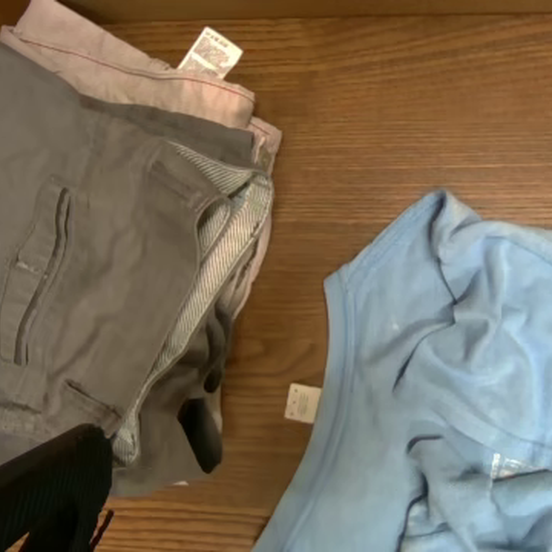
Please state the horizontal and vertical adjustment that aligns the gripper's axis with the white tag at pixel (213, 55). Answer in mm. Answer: 108 mm left and 57 mm up
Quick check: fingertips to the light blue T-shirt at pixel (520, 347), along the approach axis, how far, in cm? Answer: 22.5 cm
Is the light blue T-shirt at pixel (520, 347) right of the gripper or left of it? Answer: right
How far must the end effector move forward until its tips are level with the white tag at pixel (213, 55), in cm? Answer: 36.0 cm
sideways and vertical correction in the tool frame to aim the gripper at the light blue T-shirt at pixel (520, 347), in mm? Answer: 121 mm right and 128 mm down
